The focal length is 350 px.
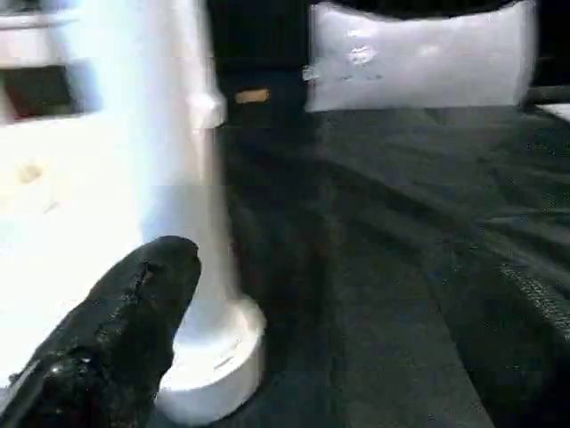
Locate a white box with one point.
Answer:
[419, 53]

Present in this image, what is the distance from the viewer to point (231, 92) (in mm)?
717
